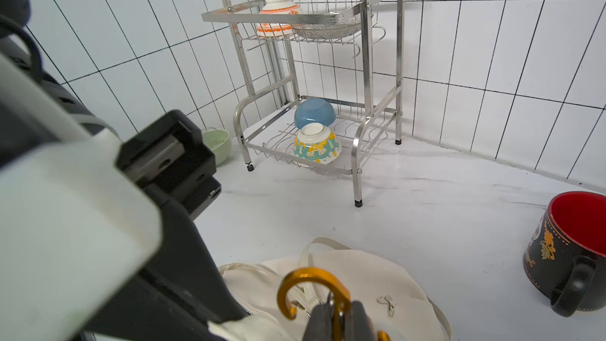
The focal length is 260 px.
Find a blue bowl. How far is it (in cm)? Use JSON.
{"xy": [314, 110], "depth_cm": 66.9}
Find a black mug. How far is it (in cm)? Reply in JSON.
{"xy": [579, 249], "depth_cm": 30.1}
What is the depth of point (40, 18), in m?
0.49
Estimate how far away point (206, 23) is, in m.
0.72
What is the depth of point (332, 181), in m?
0.60
